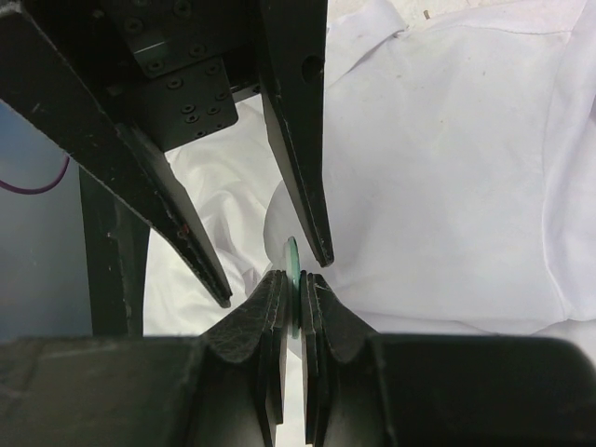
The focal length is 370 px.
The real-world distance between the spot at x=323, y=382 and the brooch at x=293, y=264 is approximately 76 millimeters.
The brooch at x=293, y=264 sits 140 millimeters from the camera.
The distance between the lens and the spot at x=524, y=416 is 30 millimeters.
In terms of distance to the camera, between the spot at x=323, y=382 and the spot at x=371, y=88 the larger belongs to the spot at x=371, y=88.
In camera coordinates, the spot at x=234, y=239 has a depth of 370 millimeters.
